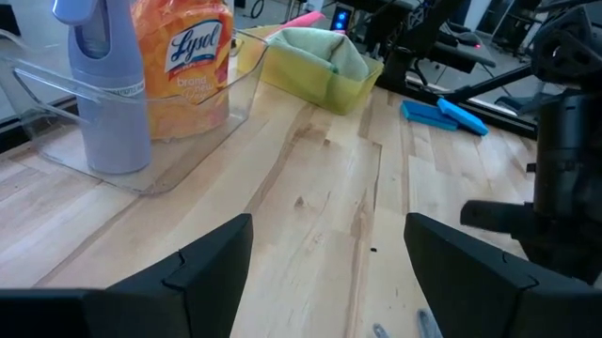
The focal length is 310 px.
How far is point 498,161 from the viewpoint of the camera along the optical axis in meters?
0.547

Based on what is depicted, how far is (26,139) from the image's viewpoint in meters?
0.299

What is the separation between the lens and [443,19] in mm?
571

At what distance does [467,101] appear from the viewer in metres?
0.721

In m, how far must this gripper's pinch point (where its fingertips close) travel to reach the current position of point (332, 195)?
0.245

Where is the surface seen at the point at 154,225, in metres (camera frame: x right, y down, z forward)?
(-0.129, 0.047, 0.262)

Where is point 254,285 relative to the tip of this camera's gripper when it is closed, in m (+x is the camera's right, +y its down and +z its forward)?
(-0.049, 0.072, 0.132)

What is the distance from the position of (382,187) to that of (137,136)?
0.284 metres

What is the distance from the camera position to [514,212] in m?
0.267

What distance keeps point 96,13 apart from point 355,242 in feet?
0.935

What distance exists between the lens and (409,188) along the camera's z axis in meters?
0.407

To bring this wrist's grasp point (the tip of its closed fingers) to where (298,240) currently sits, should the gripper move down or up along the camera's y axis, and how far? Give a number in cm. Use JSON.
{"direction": "down", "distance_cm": 4.6}

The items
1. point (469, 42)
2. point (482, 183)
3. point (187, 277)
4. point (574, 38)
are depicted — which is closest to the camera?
point (187, 277)

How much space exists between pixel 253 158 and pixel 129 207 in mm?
149

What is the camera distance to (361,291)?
0.261m

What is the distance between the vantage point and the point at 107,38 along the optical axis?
0.746ft

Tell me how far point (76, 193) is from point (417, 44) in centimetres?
63.7

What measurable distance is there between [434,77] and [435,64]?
0.046 metres

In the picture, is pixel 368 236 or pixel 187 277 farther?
pixel 368 236

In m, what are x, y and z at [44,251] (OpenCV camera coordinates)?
(-0.190, 0.059, 0.221)

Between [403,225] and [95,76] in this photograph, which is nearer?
[95,76]

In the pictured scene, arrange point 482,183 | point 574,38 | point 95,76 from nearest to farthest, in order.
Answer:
1. point 95,76
2. point 574,38
3. point 482,183

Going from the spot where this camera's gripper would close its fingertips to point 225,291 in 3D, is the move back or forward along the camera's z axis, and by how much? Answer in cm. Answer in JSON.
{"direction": "back", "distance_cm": 3.0}

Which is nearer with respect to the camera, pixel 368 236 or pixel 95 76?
pixel 95 76

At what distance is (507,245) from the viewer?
1.176 feet

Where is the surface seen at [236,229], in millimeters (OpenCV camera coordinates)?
(-20, 17, 89)

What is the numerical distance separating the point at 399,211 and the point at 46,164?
14.53 inches
